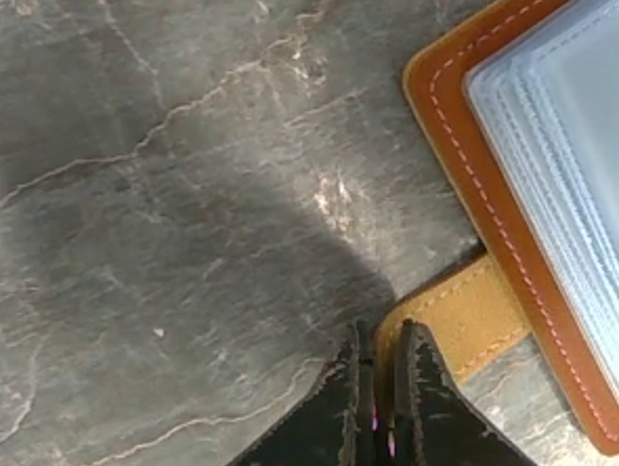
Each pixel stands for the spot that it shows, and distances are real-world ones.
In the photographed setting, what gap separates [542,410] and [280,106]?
89 millimetres

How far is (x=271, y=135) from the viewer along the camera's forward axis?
0.435 ft

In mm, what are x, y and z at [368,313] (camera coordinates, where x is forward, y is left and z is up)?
(150, -11, -15)

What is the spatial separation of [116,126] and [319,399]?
5.1 centimetres

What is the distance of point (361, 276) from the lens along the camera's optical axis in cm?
14.7

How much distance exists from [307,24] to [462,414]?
0.210 ft

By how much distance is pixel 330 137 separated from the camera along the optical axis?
13.6 cm

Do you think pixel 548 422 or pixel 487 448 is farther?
pixel 548 422

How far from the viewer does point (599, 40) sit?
5.17 inches

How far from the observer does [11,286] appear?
0.130 metres

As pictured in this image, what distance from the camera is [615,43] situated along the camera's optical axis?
13.2 centimetres

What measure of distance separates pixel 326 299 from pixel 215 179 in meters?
0.030

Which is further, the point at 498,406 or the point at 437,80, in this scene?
the point at 498,406

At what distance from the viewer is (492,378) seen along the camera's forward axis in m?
0.164

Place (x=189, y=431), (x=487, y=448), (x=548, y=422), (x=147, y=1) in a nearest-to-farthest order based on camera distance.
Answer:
(x=487, y=448), (x=147, y=1), (x=189, y=431), (x=548, y=422)

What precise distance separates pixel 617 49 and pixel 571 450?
9.3cm

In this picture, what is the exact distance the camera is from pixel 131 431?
145 millimetres

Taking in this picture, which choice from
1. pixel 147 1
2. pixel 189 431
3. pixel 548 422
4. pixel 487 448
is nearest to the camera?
pixel 487 448

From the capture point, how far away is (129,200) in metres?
0.130

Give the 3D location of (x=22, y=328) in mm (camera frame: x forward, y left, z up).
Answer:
(133, 44, -15)

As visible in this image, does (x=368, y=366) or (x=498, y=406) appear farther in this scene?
(x=498, y=406)

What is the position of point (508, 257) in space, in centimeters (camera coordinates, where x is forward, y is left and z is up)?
(14.9, -3.7, -0.4)
